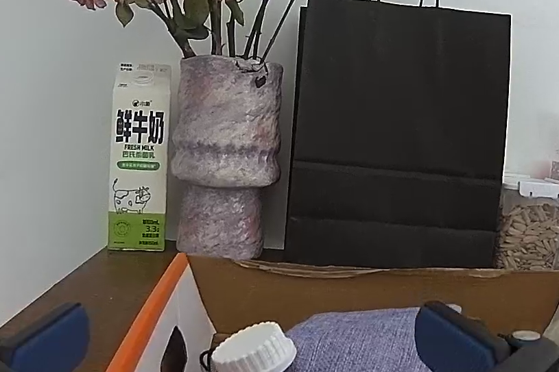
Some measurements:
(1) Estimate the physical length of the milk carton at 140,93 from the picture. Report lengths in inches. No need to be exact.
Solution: The length of the milk carton at 140,93 is about 9 in.
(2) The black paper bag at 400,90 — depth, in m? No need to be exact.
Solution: The range from the camera to the black paper bag at 400,90 is 0.57 m.
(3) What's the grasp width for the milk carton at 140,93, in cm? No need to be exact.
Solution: For the milk carton at 140,93, the width is 7 cm.
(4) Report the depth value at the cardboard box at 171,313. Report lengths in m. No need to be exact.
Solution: Seen from the camera, the cardboard box at 171,313 lies at a depth of 0.29 m.
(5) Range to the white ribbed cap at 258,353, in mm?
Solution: In camera coordinates, the white ribbed cap at 258,353 has a depth of 227 mm.
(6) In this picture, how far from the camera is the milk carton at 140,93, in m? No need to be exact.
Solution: The z-distance from the camera to the milk carton at 140,93 is 0.60 m.
